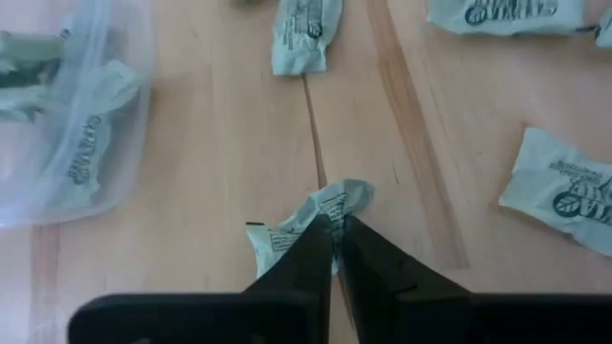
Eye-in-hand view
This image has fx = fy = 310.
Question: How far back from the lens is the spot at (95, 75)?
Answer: The z-distance from the camera to the spot at (95, 75) is 0.140 m.

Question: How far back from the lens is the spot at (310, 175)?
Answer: The z-distance from the camera to the spot at (310, 175) is 0.125 m.

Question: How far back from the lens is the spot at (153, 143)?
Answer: The z-distance from the camera to the spot at (153, 143) is 0.142 m.

